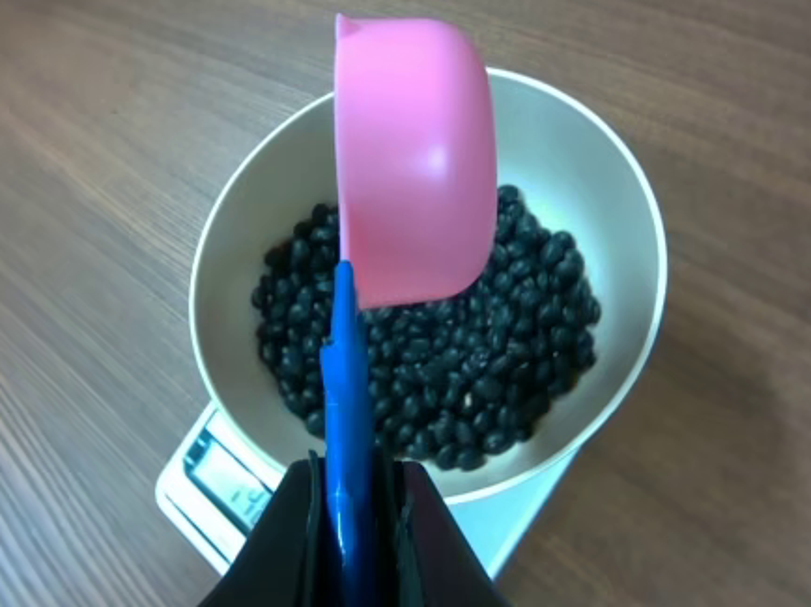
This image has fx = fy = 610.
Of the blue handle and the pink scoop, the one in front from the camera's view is the blue handle.
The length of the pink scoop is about 63 millimeters.
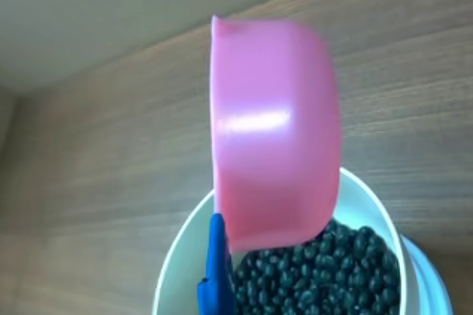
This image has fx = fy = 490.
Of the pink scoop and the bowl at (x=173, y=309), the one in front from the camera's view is the pink scoop.
